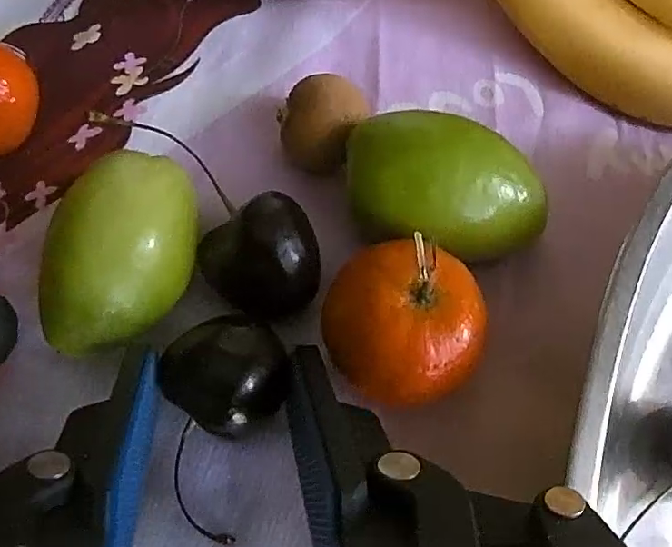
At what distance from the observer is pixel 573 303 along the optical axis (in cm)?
14.5

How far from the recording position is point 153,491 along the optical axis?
0.118 meters

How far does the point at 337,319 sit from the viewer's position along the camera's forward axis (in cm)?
12.0

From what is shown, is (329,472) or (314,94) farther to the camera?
(314,94)

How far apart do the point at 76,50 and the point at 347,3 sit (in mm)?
103

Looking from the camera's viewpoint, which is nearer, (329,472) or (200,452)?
(329,472)

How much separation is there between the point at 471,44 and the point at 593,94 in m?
0.047

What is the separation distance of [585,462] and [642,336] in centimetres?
4.8

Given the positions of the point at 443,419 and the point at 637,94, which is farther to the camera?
the point at 637,94

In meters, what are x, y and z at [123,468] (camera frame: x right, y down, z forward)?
(-0.032, 0.031, 0.079)

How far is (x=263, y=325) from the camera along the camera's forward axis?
124mm

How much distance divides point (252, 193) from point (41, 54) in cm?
10.9

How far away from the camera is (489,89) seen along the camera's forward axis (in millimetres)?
172

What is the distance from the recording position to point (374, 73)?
17.4 centimetres

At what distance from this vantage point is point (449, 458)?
0.126m

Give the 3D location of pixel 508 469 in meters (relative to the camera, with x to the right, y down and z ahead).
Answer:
(0.043, 0.047, 0.125)

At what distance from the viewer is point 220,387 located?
0.371 ft
